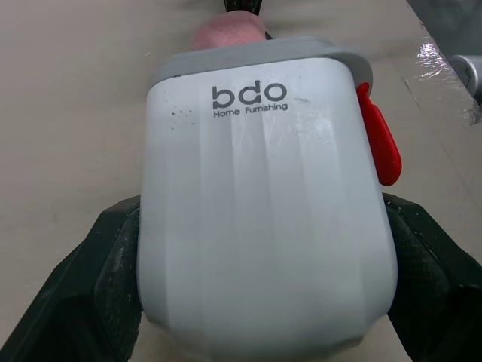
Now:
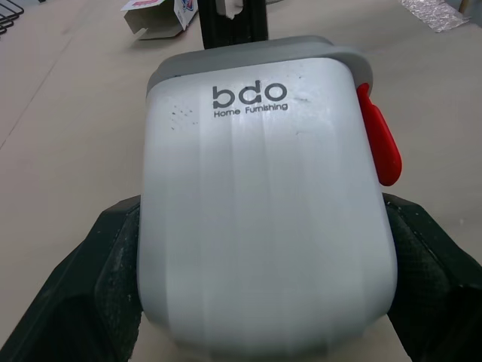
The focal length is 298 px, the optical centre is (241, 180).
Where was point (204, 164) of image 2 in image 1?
moved
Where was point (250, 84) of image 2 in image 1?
moved
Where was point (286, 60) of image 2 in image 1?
moved
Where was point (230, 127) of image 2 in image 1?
moved
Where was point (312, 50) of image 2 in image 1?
moved
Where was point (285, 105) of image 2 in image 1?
moved
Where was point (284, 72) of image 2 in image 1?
moved
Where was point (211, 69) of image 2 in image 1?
moved
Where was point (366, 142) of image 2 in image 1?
on the gripper
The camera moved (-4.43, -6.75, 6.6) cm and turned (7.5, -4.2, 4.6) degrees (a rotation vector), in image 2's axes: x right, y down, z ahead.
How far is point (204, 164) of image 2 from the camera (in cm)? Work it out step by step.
Match in image 1: it moved, so can't triangulate
Estimated depth ≈ 6.9 cm
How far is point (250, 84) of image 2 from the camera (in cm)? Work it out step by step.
Match in image 1: it moved, so can't triangulate
Estimated depth ≈ 7.6 cm
